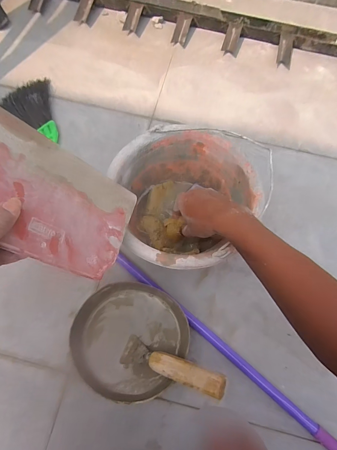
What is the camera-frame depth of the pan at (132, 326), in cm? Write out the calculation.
Edge pixels: (68, 342), (190, 342)
Real size parallel to the image plane ≈ 21.4 cm
Size in pixels = 190 - 68 = 122 px
Focal length ≈ 260 px
Distance = focal length * real size / size in pixels = 260 * 21.4 / 122 = 45.6 cm
